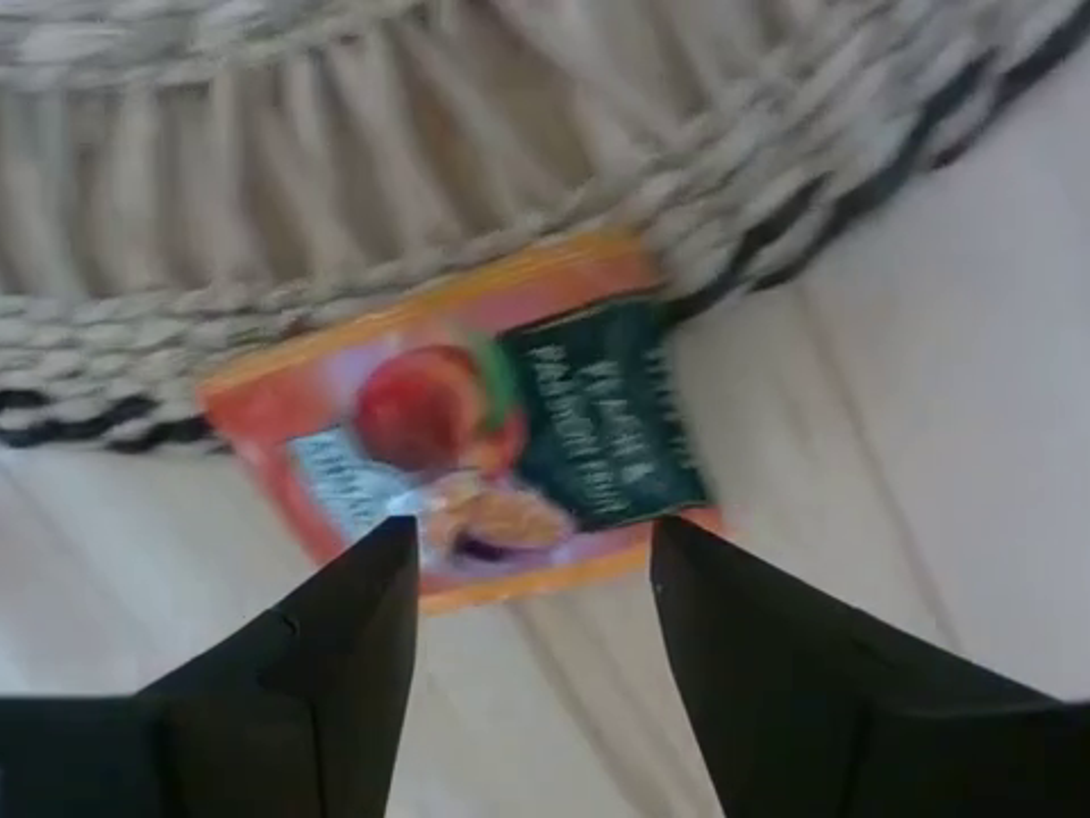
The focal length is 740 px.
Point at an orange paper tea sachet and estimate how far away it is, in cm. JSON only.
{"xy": [471, 410], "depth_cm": 11.8}
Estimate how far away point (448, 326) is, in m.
0.113
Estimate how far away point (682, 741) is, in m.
0.148
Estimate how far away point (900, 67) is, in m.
0.099
